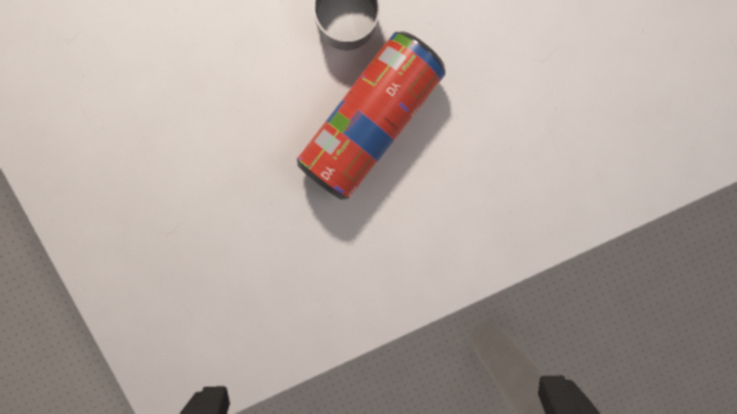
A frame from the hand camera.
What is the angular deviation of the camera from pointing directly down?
7°
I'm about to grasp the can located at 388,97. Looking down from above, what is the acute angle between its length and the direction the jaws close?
50°
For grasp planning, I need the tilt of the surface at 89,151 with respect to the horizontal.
0°
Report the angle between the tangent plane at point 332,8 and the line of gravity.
90°
